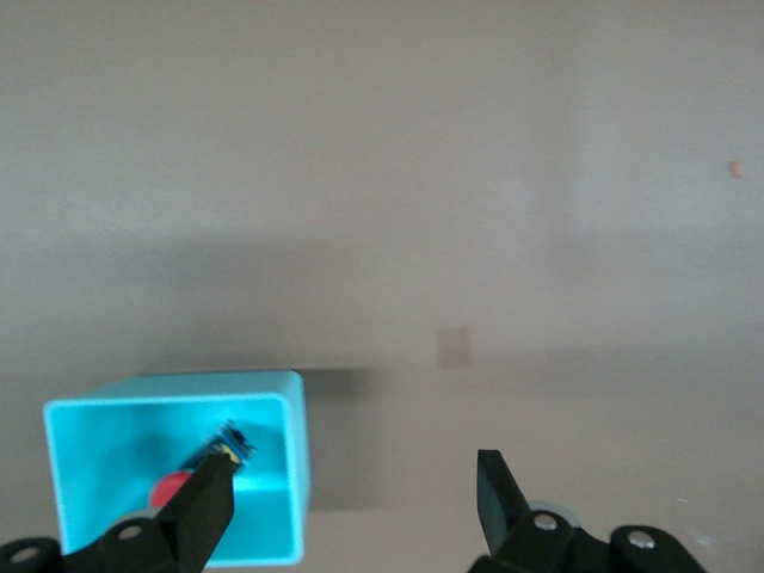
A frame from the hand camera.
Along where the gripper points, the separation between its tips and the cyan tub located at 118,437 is 16 cm.
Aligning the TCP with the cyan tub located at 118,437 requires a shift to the left.
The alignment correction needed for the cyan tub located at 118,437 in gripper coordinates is 18 cm to the left and 6 cm down.
